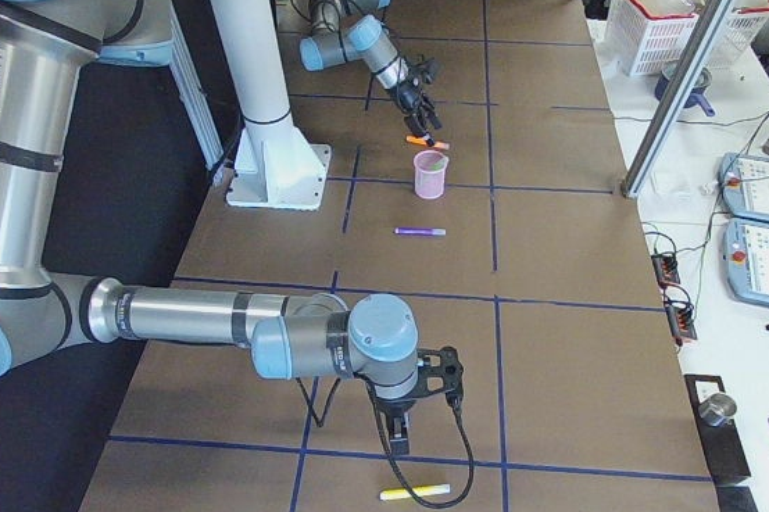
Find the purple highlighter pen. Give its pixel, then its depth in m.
(400, 229), 1.360 m
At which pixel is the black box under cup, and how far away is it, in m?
(722, 446), 1.068 m
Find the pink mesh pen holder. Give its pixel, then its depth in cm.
(429, 174), 139.6 cm
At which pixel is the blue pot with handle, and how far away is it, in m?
(703, 85), 1.850 m
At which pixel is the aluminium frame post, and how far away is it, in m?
(714, 6), 1.026 m
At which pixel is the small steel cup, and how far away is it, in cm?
(716, 408), 108.4 cm
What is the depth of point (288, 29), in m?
1.964
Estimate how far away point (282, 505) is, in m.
0.963
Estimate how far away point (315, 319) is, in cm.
60.5
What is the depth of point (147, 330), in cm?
72.8
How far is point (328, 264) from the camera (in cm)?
130.2
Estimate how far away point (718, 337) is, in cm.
130.0
